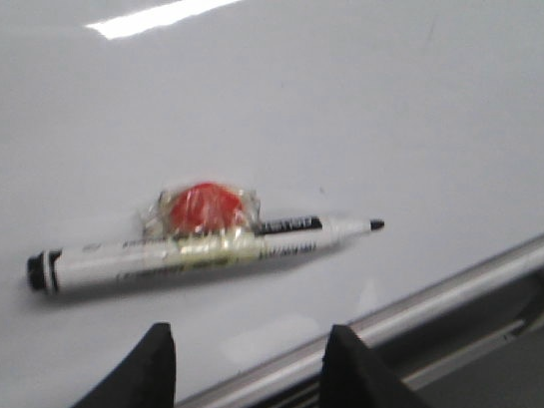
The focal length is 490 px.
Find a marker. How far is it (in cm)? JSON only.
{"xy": [71, 268], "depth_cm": 17.4}
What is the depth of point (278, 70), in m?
0.194
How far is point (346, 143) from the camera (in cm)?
21.5
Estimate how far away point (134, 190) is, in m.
0.190
